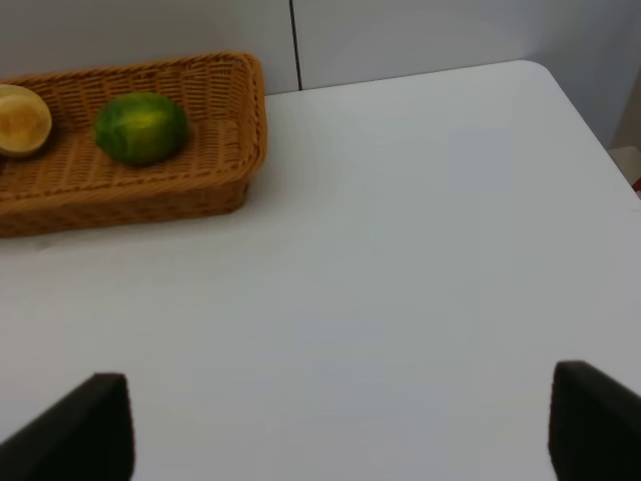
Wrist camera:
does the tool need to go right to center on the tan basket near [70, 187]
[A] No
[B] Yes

A

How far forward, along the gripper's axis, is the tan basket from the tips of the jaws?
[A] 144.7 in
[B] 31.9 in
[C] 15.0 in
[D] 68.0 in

C

